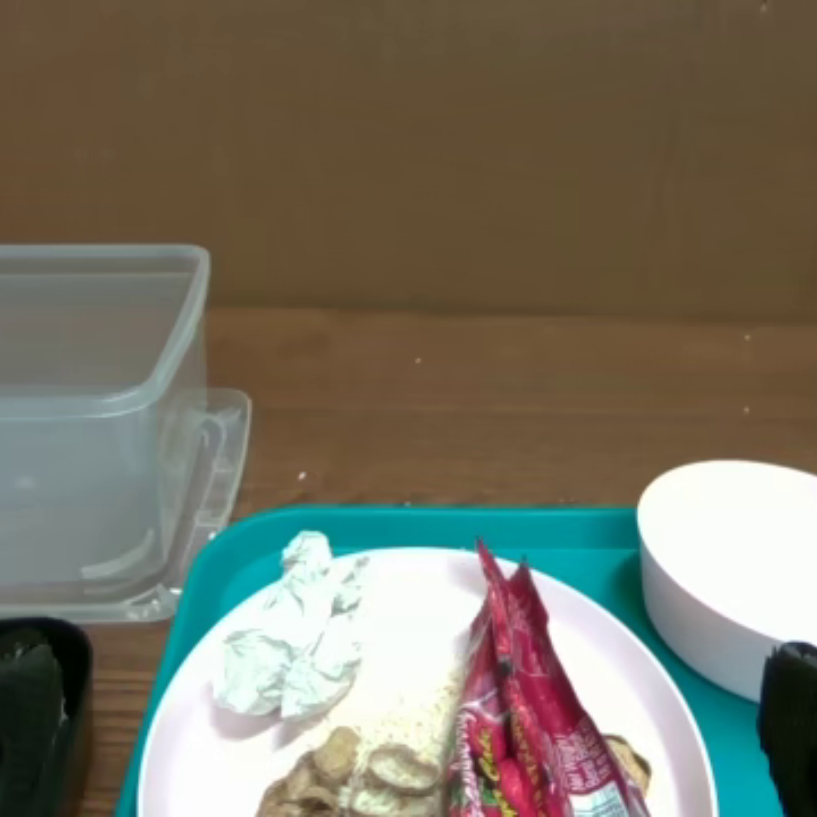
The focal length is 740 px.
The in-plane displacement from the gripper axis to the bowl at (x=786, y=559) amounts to 17.5 cm to the right and 14.1 cm down.
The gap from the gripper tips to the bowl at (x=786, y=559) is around 30.5 cm.
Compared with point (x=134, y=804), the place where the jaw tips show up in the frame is higher.
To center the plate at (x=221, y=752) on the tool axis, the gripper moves 6.5 cm to the left and 14.5 cm down.
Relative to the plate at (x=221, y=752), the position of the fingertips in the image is higher.
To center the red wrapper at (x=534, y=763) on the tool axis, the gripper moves 3.7 cm to the right and 12.0 cm down.
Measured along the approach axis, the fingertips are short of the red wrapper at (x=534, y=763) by 8.0 cm.
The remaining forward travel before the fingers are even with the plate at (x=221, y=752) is 10.5 cm.
